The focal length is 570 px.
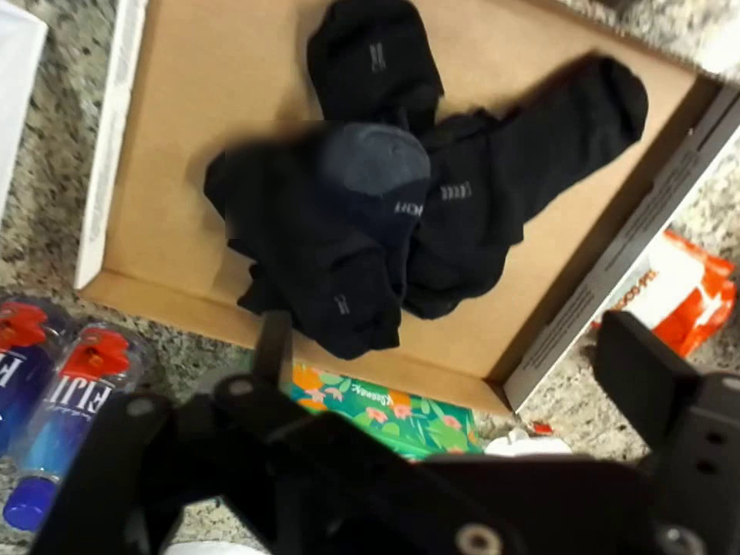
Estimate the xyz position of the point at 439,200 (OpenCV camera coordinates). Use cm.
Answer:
(4.9, -5.5, 40.1)

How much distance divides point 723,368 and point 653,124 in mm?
280

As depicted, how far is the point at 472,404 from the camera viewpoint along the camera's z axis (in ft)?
1.73

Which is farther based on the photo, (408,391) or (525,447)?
(525,447)

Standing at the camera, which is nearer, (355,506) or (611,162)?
(355,506)

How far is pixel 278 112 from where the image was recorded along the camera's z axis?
1.335 ft

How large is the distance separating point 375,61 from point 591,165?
17.3 cm

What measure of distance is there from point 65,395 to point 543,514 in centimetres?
43.1

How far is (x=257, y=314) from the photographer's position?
475mm

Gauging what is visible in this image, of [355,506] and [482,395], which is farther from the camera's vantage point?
[482,395]

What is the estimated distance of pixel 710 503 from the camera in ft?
0.25

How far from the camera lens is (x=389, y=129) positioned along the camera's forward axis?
14.96 inches

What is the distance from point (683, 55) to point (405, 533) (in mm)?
419

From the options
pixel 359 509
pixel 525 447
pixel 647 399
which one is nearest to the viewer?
pixel 359 509

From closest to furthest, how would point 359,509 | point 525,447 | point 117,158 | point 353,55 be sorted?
point 359,509 → point 353,55 → point 117,158 → point 525,447

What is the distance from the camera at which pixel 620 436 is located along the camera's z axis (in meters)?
0.61

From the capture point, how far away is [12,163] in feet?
1.29

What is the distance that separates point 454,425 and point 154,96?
0.38 metres

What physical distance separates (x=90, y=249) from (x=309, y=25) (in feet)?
0.78

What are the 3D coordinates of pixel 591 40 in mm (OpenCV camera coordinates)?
(148, -159, 387)

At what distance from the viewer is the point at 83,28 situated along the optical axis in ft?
1.24

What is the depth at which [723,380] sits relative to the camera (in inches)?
4.78

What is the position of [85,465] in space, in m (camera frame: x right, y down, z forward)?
(-0.046, 0.031, 0.090)
